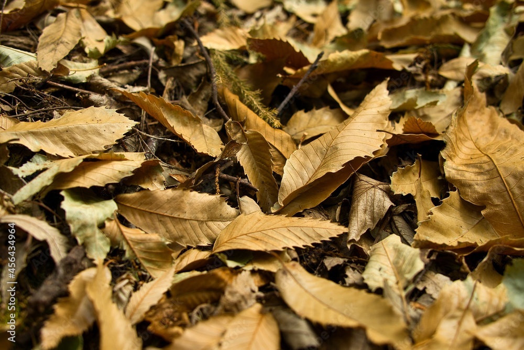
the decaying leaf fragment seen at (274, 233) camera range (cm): 39
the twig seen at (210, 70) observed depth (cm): 49
